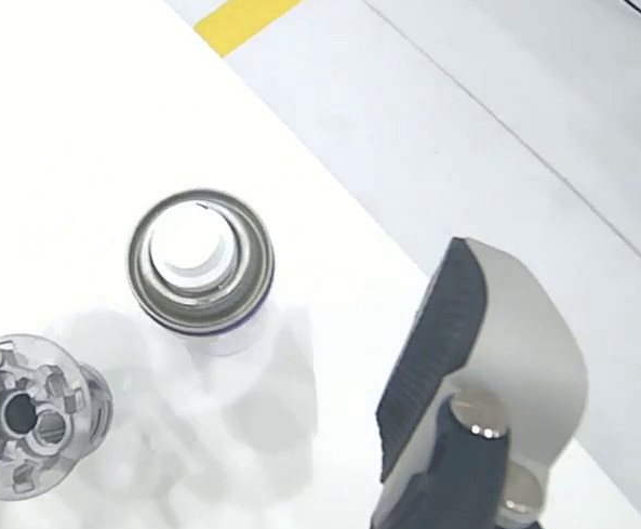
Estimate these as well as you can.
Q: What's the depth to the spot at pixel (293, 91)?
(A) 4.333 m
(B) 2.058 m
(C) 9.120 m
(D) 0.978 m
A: (D)
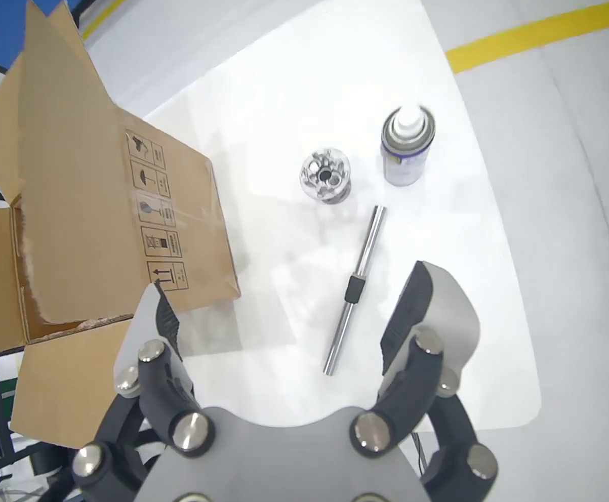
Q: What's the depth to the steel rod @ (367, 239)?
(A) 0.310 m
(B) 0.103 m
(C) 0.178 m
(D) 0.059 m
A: (A)
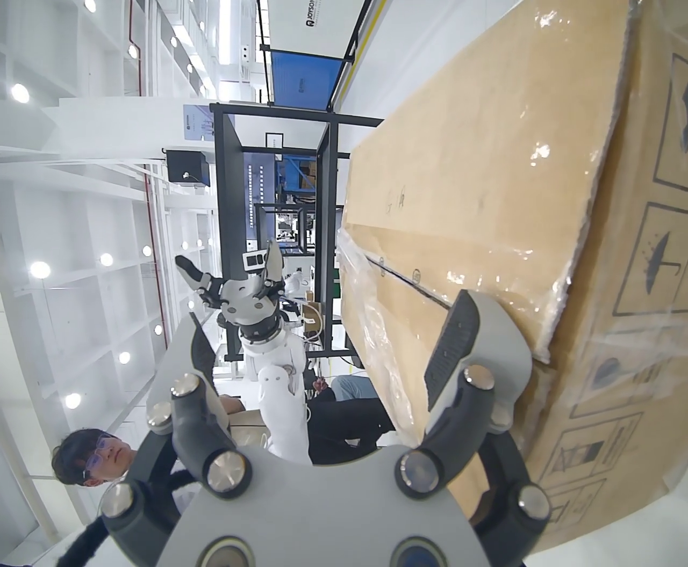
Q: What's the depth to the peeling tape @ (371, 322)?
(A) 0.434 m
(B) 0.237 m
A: (B)
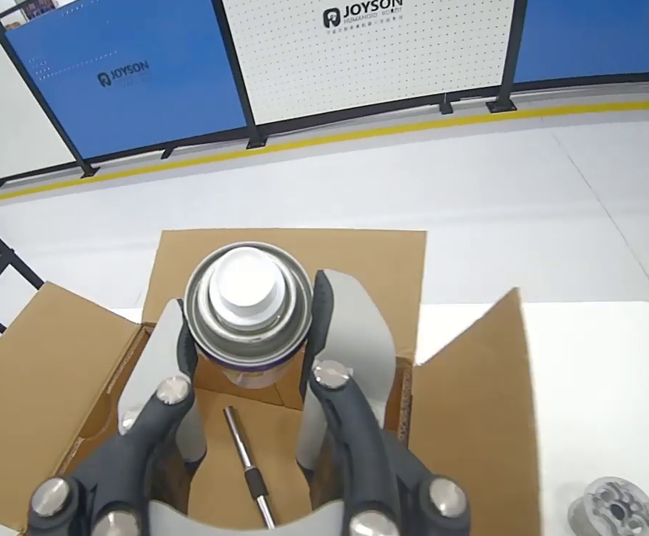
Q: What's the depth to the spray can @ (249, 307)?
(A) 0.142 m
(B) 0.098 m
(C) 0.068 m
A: (B)
